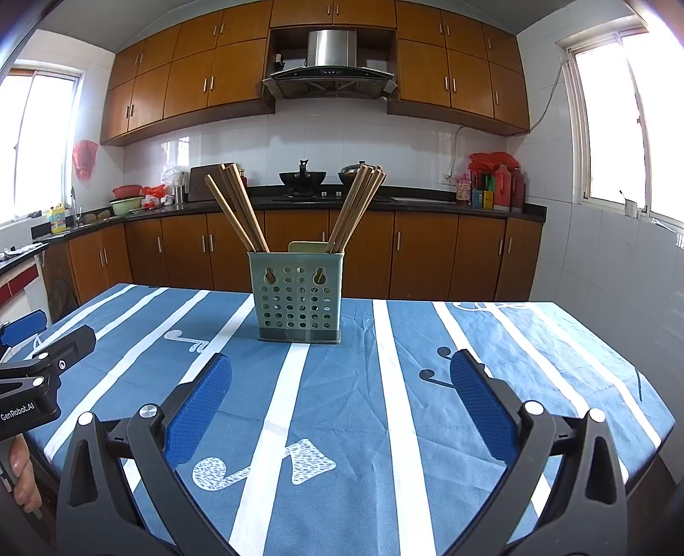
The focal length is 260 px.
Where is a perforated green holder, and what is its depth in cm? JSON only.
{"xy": [298, 284], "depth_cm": 36.7}
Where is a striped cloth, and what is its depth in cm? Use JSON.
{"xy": [331, 450], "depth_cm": 21.7}
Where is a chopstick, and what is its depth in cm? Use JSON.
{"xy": [217, 193], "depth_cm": 29.5}
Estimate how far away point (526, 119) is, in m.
1.432
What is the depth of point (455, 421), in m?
0.246
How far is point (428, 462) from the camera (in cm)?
19.9
